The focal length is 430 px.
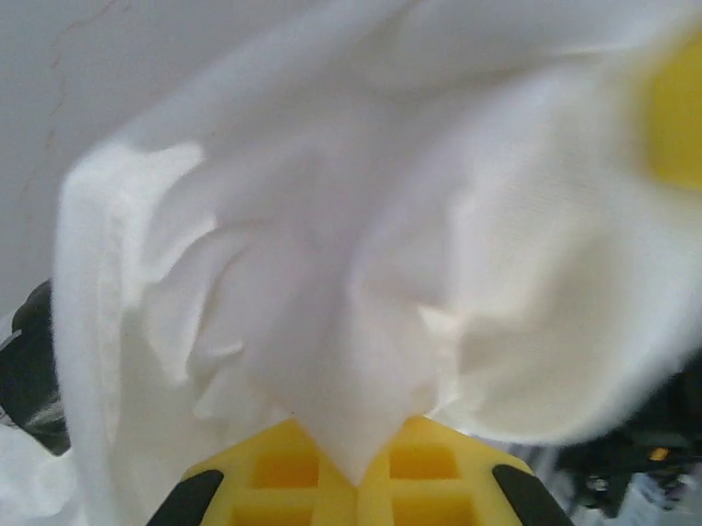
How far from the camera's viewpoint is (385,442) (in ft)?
0.237

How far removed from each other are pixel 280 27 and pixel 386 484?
16.21 inches

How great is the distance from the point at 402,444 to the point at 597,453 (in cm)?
40.9

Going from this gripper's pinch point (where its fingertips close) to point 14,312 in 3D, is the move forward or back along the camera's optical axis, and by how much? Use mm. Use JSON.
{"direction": "forward", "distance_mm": 152}

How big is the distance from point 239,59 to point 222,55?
0.054 feet

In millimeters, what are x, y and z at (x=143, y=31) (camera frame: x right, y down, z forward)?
(-165, -183, 338)

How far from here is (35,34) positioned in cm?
30.2

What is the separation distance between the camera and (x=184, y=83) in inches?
13.31

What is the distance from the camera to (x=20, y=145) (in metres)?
0.275

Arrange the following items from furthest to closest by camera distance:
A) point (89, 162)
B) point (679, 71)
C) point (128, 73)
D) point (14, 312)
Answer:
1. point (128, 73)
2. point (89, 162)
3. point (14, 312)
4. point (679, 71)

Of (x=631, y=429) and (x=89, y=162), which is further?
(x=631, y=429)

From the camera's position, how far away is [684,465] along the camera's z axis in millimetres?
432

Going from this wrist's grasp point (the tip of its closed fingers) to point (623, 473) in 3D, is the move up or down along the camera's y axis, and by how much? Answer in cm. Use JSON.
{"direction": "down", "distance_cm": 15.9}

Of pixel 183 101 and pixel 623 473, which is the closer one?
pixel 183 101

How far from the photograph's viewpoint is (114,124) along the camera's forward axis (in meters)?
0.305

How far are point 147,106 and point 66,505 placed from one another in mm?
262

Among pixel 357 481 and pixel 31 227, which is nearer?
pixel 357 481

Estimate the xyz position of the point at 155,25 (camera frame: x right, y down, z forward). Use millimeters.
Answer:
(-158, -191, 345)

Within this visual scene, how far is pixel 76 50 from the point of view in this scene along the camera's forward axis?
1.018 feet

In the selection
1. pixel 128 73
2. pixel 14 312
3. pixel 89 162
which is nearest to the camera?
pixel 14 312

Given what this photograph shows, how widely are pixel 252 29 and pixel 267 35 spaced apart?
17 mm

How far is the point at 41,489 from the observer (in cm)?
22.4

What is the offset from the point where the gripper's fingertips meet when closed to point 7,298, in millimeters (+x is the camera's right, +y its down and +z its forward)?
(-200, -14, 153)

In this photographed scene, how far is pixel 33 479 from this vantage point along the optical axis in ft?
0.733

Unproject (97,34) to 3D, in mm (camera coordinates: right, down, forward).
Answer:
(-191, -172, 321)

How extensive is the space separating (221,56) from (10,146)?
0.171m

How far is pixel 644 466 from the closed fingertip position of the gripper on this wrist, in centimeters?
43.9
